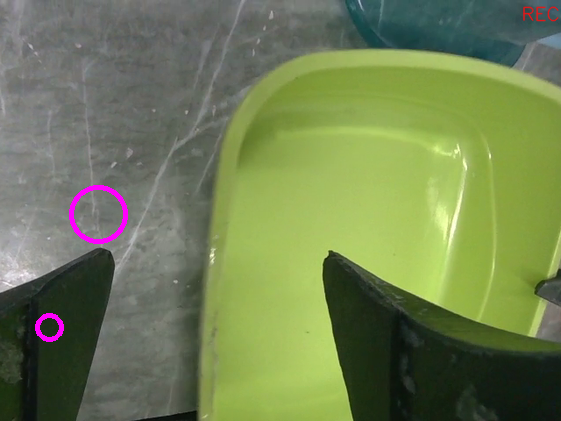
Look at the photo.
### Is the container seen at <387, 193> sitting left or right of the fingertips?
right

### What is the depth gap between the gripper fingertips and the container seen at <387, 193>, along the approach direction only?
140 mm

